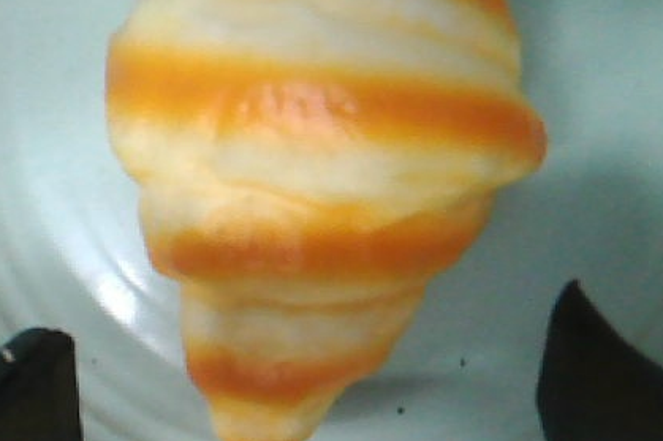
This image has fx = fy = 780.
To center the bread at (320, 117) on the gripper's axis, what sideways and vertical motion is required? right: 0.002 meters and up: 0.034 meters
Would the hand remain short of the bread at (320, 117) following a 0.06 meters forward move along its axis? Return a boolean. false
